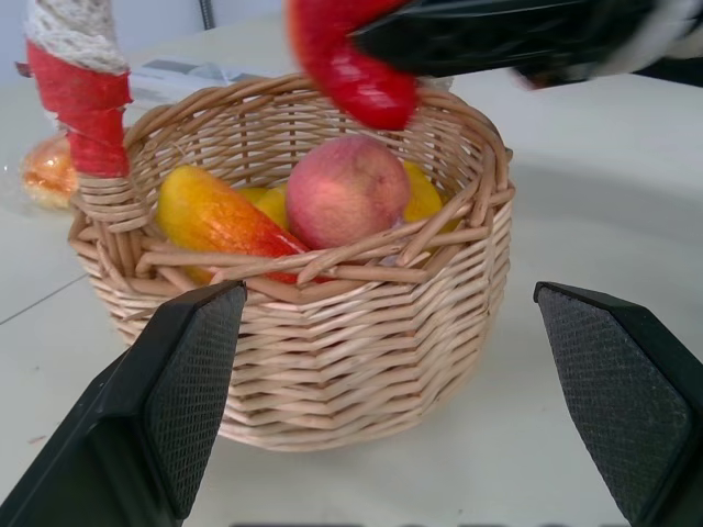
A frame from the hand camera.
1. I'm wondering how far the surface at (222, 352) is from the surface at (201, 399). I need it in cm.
Estimated: 1.3 cm.
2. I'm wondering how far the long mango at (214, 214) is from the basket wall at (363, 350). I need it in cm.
Estimated: 9.2 cm.
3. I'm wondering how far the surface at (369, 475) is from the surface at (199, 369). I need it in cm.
Estimated: 13.6 cm.
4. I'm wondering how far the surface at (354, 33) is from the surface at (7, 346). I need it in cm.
Estimated: 25.5 cm.
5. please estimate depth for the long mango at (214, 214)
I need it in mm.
It's 189 mm away.
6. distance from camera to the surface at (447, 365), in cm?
17.2 cm.
